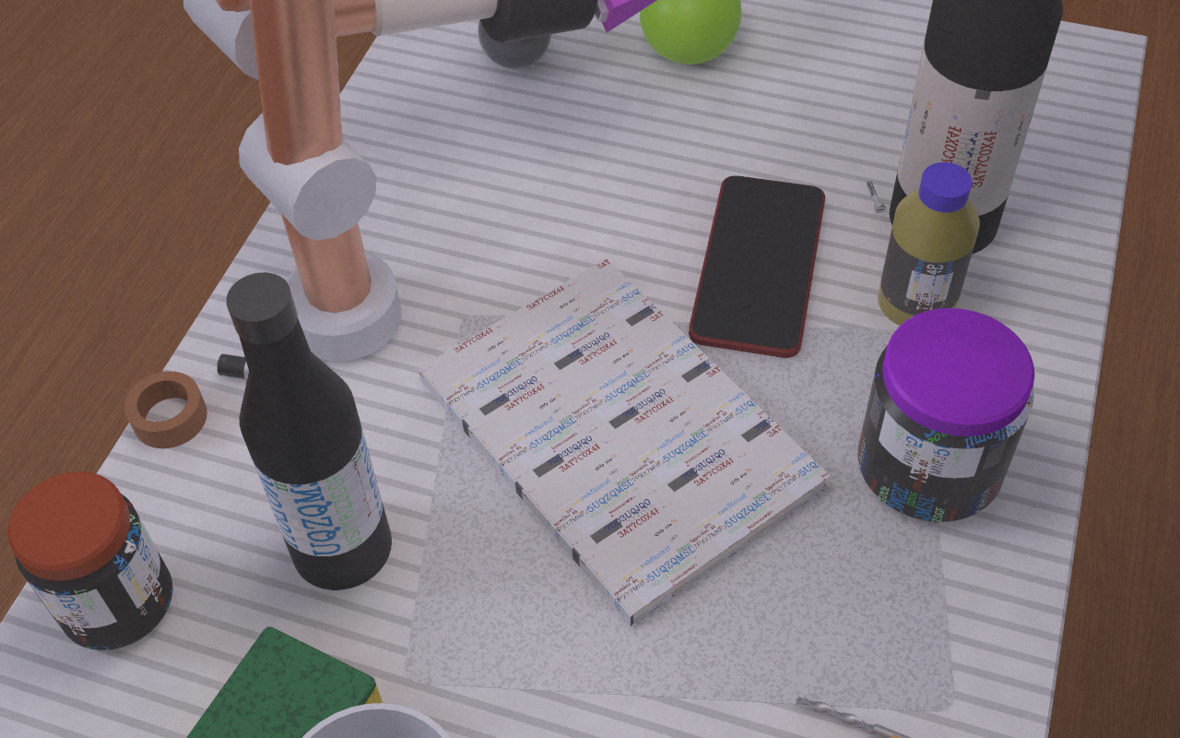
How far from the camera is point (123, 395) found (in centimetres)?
176.5

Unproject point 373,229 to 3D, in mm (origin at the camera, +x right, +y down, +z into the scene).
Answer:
(-154, -99, 990)

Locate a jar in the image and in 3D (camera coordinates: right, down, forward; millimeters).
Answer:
(90, 560), at (-260, 100, 727)

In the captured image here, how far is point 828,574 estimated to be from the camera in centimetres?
81.4

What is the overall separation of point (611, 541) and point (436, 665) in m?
0.123

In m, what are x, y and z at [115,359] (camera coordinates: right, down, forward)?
(-0.613, -0.013, 1.801)

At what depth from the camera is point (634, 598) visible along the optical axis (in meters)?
0.793

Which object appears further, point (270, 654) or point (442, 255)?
point (442, 255)

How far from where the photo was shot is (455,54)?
110.2 cm

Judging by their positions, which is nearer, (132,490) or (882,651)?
(882,651)

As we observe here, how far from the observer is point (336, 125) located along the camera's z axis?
0.794 metres

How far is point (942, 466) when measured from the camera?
0.780 metres

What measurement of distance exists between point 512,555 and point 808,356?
0.238 meters

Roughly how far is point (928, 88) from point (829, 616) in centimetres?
33.2

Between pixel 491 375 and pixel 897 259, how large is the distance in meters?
0.269

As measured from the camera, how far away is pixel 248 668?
0.748 m

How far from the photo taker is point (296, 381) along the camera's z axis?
683 millimetres

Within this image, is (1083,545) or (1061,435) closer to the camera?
(1061,435)
